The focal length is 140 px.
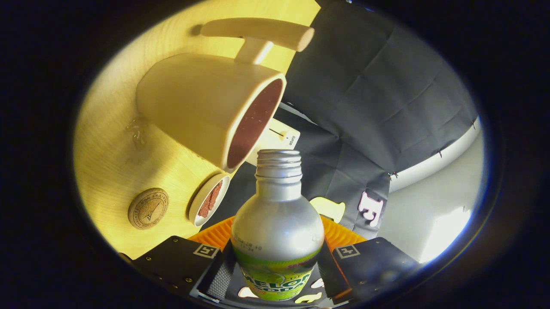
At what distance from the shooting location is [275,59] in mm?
293

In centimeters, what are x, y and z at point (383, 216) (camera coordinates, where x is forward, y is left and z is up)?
(87.6, -92.3, -56.7)

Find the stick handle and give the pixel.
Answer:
(258, 31)

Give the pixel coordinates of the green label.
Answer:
(277, 279)

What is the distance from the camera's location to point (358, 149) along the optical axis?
969 millimetres

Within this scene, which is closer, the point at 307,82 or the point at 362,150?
the point at 307,82

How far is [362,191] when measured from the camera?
872 mm

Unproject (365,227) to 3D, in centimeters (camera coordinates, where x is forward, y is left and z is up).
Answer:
(78.1, -65.3, -57.3)

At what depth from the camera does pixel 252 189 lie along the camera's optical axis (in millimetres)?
661

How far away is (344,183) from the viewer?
0.844m

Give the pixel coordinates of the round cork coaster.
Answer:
(148, 209)

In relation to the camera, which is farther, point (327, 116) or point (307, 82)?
point (327, 116)

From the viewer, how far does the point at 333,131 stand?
0.925 metres

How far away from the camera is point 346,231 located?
0.089m

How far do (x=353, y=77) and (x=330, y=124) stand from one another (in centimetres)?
40.7

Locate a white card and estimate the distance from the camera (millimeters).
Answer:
[279,137], 383 millimeters

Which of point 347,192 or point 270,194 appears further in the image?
point 347,192

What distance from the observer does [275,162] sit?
0.082 m

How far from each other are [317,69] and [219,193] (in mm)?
813

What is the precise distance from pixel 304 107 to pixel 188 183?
0.836m

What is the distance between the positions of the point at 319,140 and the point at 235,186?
2.064 feet
